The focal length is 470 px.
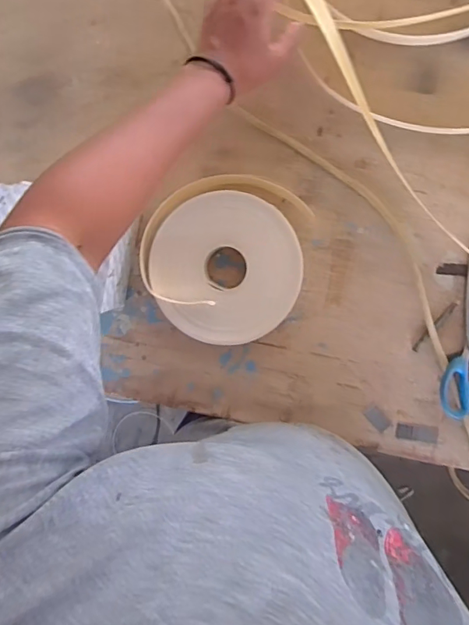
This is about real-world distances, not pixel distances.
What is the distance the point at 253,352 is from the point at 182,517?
0.37 metres

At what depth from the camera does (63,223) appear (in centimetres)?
33.3

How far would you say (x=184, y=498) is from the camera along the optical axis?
0.25 meters

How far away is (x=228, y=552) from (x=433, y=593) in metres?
0.16

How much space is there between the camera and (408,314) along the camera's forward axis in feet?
1.86

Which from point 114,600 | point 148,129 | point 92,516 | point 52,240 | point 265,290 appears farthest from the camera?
point 265,290

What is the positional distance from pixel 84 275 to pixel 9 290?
0.192ft

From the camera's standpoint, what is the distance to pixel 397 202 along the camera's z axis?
0.56 metres

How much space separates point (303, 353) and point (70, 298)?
354mm

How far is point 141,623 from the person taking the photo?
19.6cm

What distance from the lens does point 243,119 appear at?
56.0cm

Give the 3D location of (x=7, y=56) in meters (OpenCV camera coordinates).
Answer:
(-0.293, -0.331, 0.585)

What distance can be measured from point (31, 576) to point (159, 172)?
0.31 metres

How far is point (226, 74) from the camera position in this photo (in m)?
0.42

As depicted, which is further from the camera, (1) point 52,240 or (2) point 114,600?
(1) point 52,240

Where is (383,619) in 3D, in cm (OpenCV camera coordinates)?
(7.9, 16.1, 25.5)

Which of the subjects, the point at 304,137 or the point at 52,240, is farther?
the point at 304,137

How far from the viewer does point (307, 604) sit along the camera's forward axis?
224 mm

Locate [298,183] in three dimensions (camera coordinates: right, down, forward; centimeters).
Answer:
(7.9, -15.9, 56.8)

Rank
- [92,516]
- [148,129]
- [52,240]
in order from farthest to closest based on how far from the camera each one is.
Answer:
[148,129]
[52,240]
[92,516]

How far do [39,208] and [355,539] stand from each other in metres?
0.31

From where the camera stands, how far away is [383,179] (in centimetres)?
55.7
